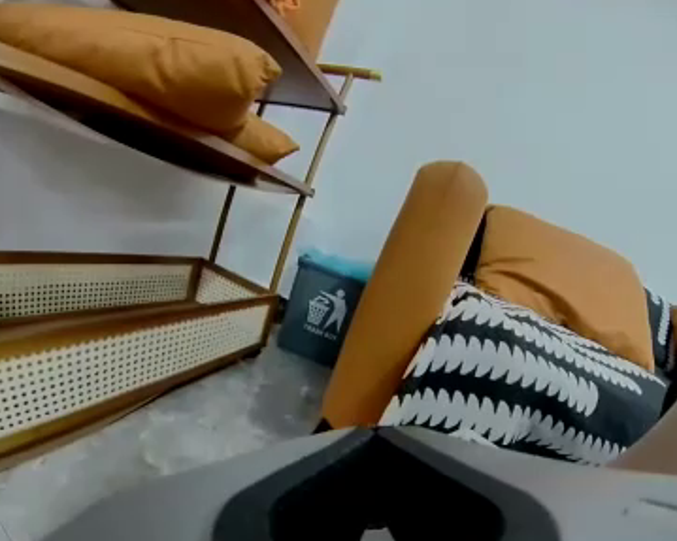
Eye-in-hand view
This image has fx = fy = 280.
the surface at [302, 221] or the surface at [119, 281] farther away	the surface at [302, 221]
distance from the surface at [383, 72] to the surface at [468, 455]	122 cm
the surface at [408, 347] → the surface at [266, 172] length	39 cm
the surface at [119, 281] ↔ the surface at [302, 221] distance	63 cm
